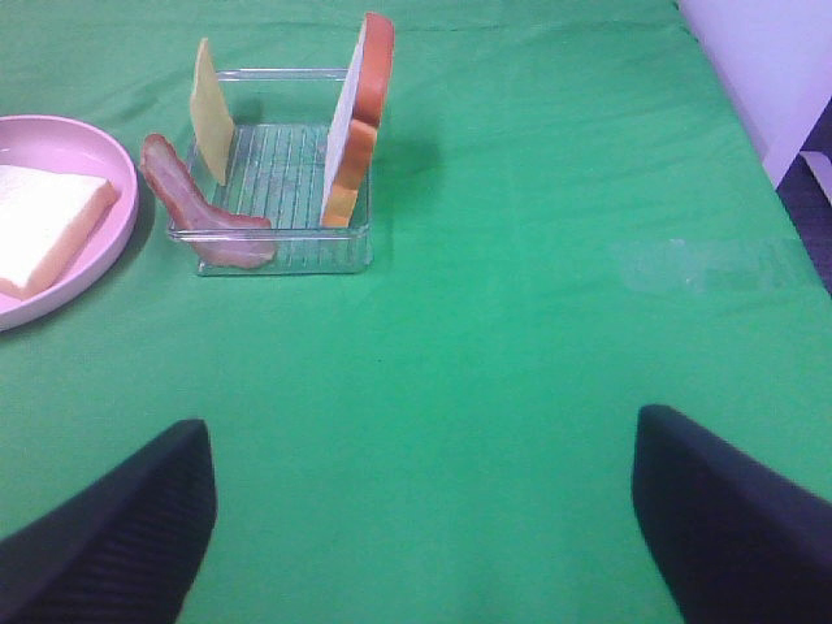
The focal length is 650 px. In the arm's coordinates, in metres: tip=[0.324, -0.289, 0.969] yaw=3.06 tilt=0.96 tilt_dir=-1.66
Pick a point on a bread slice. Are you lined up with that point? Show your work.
Bread slice: at (50, 211)
Where the gripper would land if lowered vertically: below the picture
Offset right in the picture: about -0.243 m
Offset up in the picture: about 0.264 m
Picture right, in the arm's axes = (cos(yaw), sin(yaw)) = (cos(3.06), sin(3.06)) = (-0.997, 0.082)
Picture up, in the arm's axes = (-sin(yaw), cos(yaw)) = (-0.082, -0.997)
Move = offset right * picture right + offset up * picture up = -0.243 * (-0.997, 0.082) + 0.264 * (-0.082, -0.997) = (0.221, -0.283) m
New position = tip + move = (0.324, -0.289) + (0.221, -0.283) = (0.545, -0.572) m
Distance to move = sqrt(0.221^2 + (-0.283)^2) = 0.359 m
Lined up (within 0.02 m)? 0.359 >= 0.02, so no
